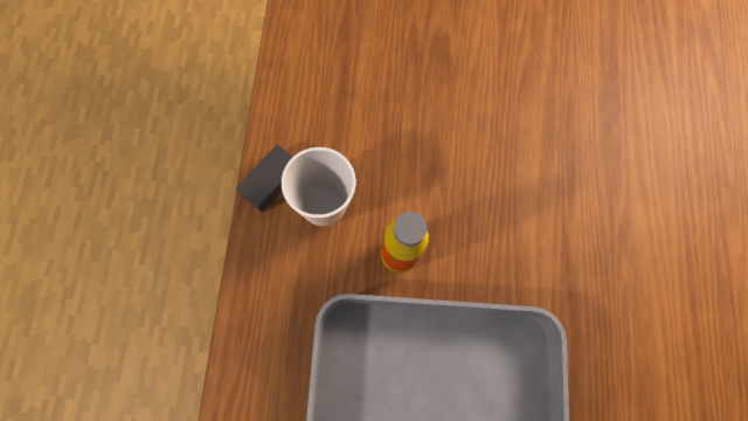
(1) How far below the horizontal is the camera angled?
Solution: 74°.
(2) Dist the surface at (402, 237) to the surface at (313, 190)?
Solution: 18 cm.
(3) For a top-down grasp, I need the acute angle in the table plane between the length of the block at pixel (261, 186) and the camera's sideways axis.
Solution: 51°.
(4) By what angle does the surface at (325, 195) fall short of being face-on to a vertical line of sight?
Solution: 0°.
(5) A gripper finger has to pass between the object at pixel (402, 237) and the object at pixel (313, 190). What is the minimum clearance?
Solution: 5 cm.
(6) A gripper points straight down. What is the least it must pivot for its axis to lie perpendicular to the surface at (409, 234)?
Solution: 0°.
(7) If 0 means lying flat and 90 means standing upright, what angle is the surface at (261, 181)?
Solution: 0°.
